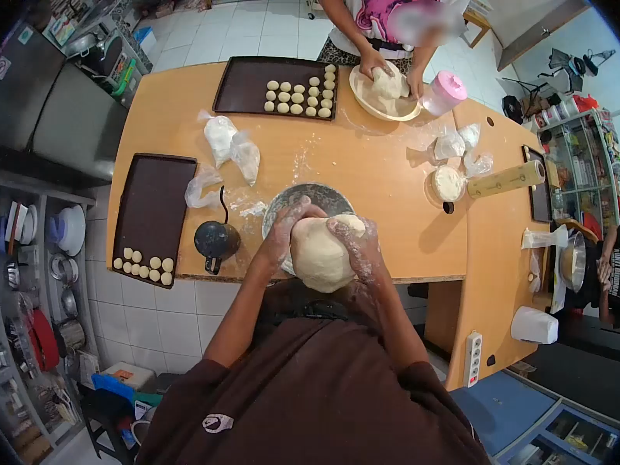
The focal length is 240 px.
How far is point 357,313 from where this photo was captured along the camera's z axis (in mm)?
416

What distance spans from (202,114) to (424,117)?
2.362 ft

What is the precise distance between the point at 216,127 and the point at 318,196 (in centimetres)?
34.2

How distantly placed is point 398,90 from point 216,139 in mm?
524

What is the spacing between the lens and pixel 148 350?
3.981 ft

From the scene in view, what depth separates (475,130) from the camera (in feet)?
2.187

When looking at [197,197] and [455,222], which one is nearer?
[197,197]

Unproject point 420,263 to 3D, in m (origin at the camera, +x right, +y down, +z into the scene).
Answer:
(0.329, 0.089, 0.651)

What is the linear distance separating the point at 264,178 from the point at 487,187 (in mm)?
695

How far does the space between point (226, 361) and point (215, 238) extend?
273mm

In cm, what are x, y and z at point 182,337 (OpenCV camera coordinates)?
(-81.2, 65.7, 124.4)

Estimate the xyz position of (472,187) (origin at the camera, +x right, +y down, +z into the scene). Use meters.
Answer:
(0.555, -0.160, 0.670)

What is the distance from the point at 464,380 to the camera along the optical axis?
2.081 ft

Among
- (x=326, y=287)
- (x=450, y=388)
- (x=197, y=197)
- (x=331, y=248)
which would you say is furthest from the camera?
(x=450, y=388)

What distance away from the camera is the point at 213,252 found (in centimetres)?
50.1

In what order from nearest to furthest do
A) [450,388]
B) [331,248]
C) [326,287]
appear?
[331,248] → [326,287] → [450,388]

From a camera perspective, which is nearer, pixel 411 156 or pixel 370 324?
pixel 370 324

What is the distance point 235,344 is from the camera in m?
0.320

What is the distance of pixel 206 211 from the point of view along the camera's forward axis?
59.3cm

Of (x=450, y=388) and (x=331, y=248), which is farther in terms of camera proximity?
(x=450, y=388)

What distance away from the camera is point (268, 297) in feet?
1.511

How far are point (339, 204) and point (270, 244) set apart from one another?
28.8cm

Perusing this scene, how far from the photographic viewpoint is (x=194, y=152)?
0.600 metres
